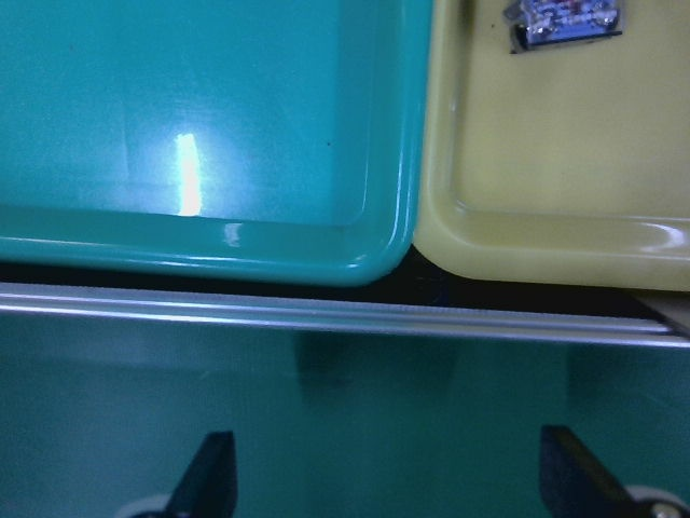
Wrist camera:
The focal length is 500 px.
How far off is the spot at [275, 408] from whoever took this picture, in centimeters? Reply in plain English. The camera sees the spot at [275, 408] at a depth of 17.7 cm.
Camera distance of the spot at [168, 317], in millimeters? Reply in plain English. Measured from the camera, the spot at [168, 317] is 171 mm away.
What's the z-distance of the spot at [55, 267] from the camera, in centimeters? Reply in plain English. Measured from the camera, the spot at [55, 267] is 21.6 cm away.
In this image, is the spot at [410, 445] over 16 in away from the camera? no
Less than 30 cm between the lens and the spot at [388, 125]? yes
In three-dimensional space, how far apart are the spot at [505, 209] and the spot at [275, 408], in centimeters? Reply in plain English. Taking depth into account, the spot at [505, 209] and the spot at [275, 408] are 12.8 cm apart.
